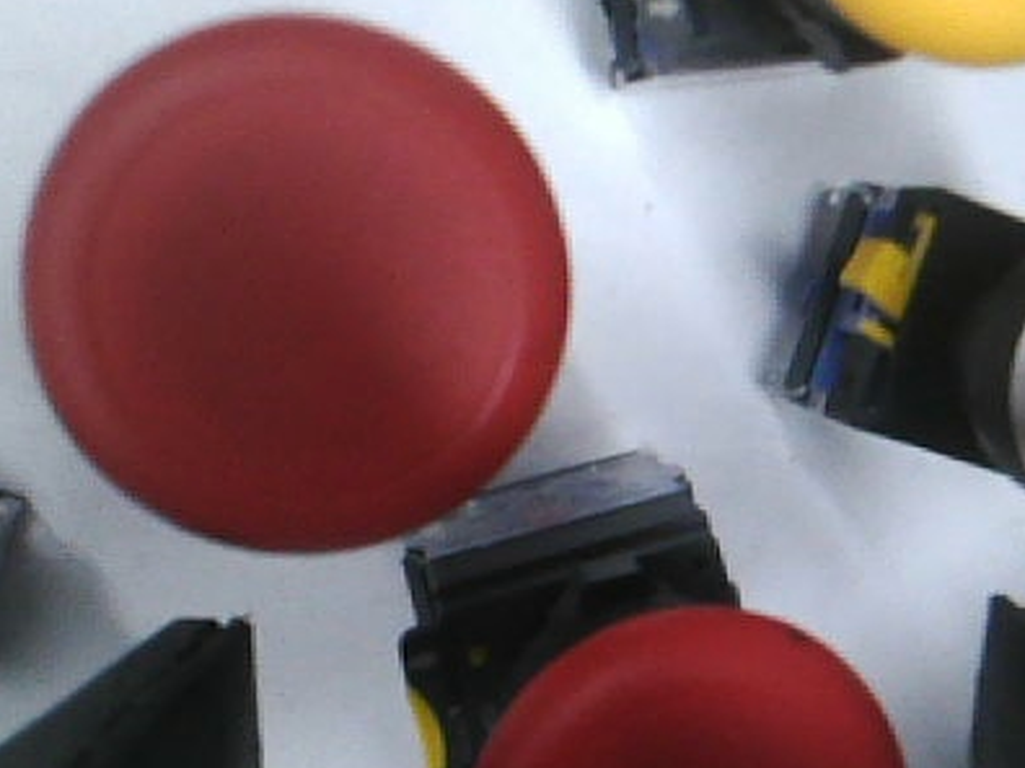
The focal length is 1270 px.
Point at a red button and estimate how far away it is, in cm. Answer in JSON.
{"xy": [296, 283], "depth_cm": 8.9}
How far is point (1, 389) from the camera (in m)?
0.158
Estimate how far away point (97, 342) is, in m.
0.087
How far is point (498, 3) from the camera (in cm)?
16.3
